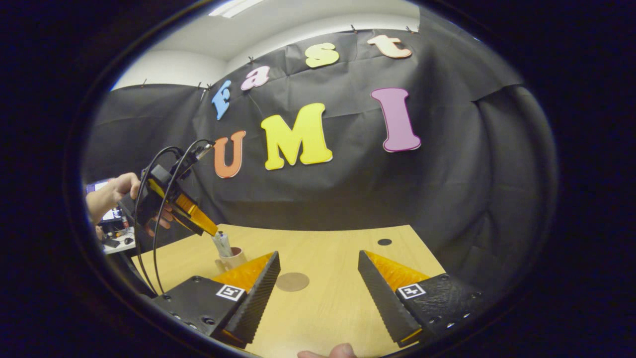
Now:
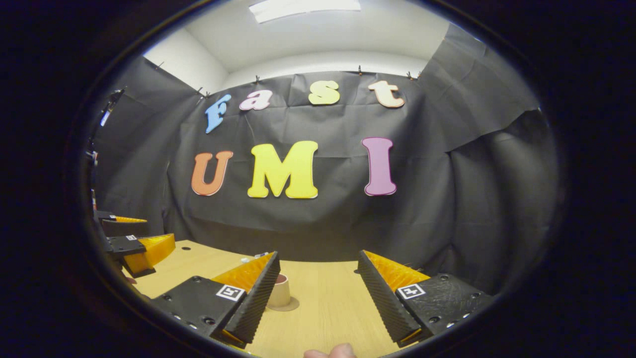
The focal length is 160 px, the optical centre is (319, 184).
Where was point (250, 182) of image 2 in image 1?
[265, 156]
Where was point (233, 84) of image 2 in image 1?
[231, 70]
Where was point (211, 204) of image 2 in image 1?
[235, 184]
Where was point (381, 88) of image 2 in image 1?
[382, 42]
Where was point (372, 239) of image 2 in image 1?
[400, 203]
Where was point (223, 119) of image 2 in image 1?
[230, 103]
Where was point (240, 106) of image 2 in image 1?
[242, 87]
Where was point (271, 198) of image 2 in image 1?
[288, 167]
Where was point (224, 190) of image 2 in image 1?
[244, 168]
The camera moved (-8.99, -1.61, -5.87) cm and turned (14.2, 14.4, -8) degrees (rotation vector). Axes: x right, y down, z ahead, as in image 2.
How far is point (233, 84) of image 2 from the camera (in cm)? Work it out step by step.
Match in image 1: (231, 70)
Lens distortion: too large to triangulate
Estimated depth ≈ 108.6 cm
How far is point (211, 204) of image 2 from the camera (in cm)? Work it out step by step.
Match in image 1: (235, 184)
Lens distortion: too large to triangulate
Estimated depth ≈ 73.7 cm
